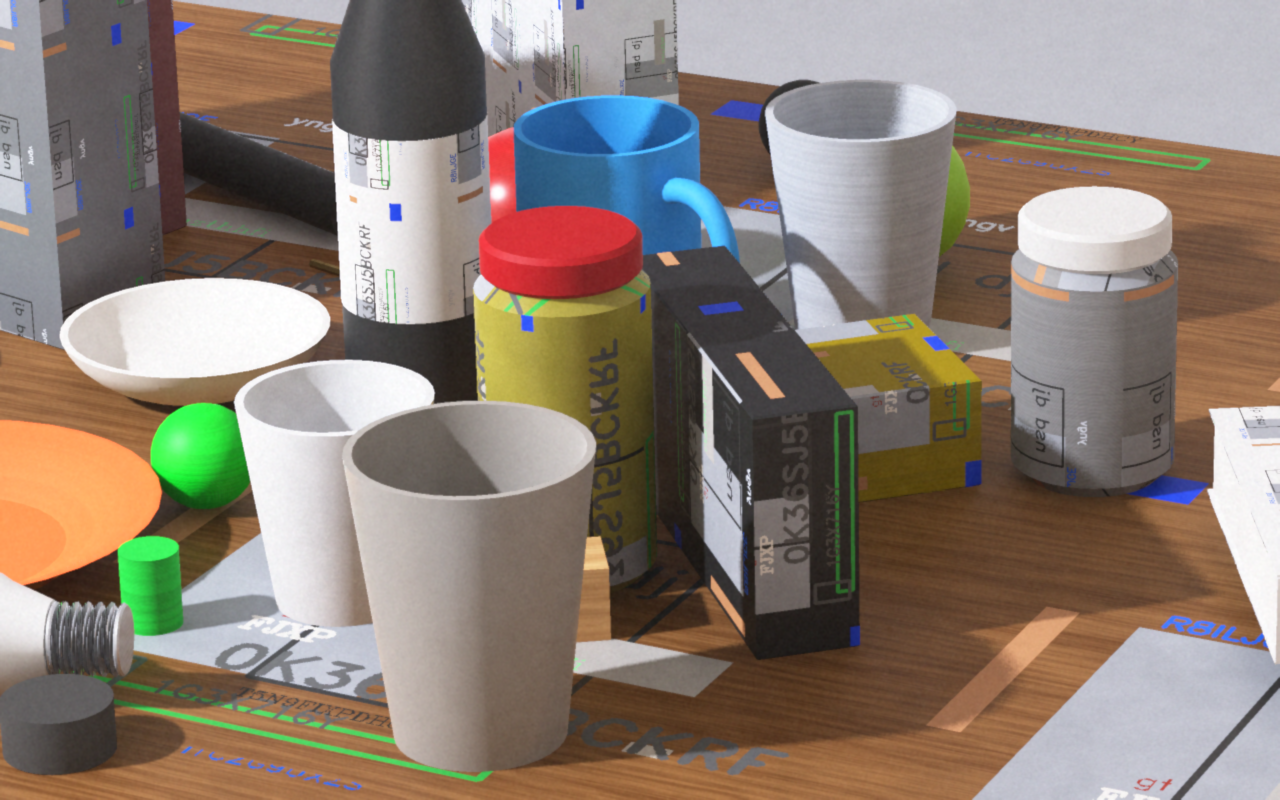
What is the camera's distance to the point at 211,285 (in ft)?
6.534

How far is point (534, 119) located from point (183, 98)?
36.8 centimetres

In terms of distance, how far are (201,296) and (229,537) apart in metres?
0.204

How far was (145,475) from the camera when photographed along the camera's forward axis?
1816 millimetres

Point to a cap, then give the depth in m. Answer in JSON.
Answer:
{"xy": [58, 724], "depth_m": 1.626}

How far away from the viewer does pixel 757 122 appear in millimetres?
2229

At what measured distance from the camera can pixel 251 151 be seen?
2135 millimetres

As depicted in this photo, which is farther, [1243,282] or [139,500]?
[1243,282]

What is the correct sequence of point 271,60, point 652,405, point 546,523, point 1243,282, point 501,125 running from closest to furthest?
point 546,523, point 652,405, point 1243,282, point 501,125, point 271,60

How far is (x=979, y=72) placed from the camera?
4603 millimetres

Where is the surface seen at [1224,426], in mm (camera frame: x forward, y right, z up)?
(1761, 211, -10)

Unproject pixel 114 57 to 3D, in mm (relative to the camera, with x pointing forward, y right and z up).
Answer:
(1972, -212, 138)

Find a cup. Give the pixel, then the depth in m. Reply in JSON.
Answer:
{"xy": [861, 197], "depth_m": 1.916}

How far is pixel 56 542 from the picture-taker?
1.801m

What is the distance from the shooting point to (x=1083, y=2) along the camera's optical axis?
4.793 metres

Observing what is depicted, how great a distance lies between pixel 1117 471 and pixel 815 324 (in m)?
0.182

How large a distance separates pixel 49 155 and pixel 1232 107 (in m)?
2.659

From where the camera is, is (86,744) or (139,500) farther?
(139,500)

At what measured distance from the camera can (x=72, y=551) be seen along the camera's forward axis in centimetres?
178.7
